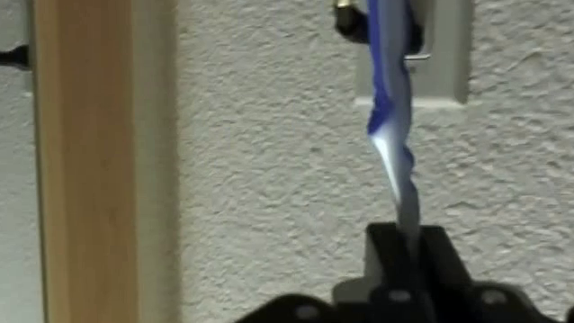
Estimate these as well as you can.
Input: how far past the spot at pixel 452,192 is the spot at pixel 254,48, depth-wise
[cm]
Output: by 9.6 centimetres
Input: the depth at the spot at pixel 107,234 in cm?
Output: The camera is 46.3 centimetres from the spot at pixel 107,234.
Input: Find the real distance, not the image one, between the spot at pixel 473,161 and the spot at pixel 398,159. [cm]
Output: It comes to 17.6 centimetres.
Input: Need the closer of the spot at pixel 473,161 and the spot at pixel 116,7 to the camera.
Output: Should be the spot at pixel 473,161.
Input: I want to know how far the spot at pixel 8,87 is from the camera. [cm]
Output: That's 71.9 centimetres.
Input: Less than 30 centimetres from the camera: is that where the spot at pixel 398,159 is? True or false?
Output: True
Input: Give the 3D distance separating the spot at pixel 254,48 and the spot at pixel 107,234. [cm]
Output: Somewhere around 16.6 centimetres.
